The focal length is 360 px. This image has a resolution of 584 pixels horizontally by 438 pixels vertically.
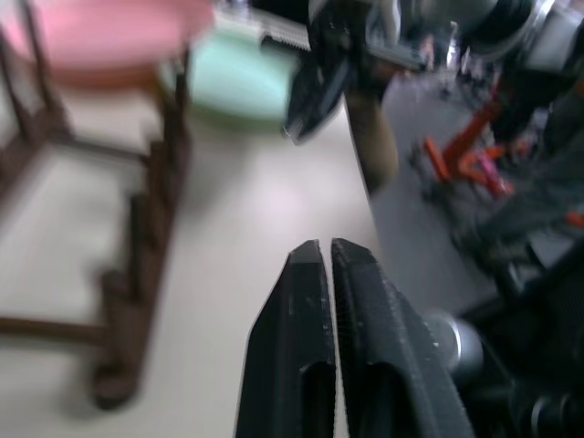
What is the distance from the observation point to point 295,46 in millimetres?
274

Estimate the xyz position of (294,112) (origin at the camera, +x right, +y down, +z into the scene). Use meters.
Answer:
(0.001, -0.064, 0.215)

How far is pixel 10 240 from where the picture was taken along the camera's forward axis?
216 mm

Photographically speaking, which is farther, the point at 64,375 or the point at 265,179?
the point at 265,179

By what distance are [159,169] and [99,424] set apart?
15.9cm

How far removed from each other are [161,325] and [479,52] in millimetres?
346

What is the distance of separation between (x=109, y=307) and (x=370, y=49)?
220 millimetres

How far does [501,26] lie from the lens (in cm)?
30.0

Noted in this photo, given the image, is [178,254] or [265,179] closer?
[178,254]

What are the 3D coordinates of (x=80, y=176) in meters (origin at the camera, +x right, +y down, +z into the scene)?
(-0.156, -0.033, 0.264)

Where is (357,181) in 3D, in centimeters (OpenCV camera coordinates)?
(6.6, -4.0, 36.6)

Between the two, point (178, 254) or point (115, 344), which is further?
point (178, 254)

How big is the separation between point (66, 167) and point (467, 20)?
0.33 meters

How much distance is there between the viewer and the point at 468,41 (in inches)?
12.37

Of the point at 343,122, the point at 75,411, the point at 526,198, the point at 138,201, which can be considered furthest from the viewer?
the point at 526,198

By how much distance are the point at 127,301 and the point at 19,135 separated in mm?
175

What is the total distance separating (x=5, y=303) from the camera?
0.19 metres

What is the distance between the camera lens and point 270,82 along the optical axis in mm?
443

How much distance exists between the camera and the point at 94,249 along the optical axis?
0.23m

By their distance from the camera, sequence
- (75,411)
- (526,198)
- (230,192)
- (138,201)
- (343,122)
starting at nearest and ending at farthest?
(75,411)
(138,201)
(230,192)
(343,122)
(526,198)

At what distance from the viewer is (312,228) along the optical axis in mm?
301

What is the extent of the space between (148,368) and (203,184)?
0.15 metres

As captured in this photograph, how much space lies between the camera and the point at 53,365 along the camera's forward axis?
0.586 feet
